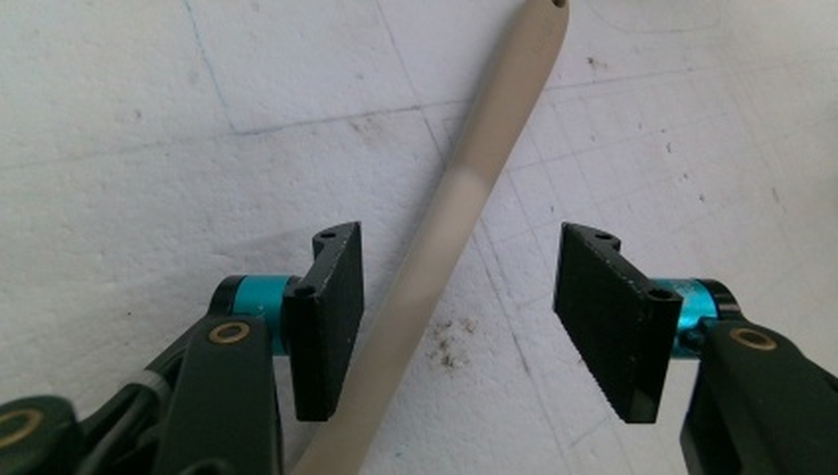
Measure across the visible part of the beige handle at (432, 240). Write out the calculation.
True size: about 1.5 cm
Edge pixels: (418, 233), (459, 253)
Size in pixels = sqrt((459 - 418)^2 + (253 - 233)^2) = 46 px
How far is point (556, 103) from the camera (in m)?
0.187
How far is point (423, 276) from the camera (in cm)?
12.9
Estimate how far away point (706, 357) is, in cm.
6.6
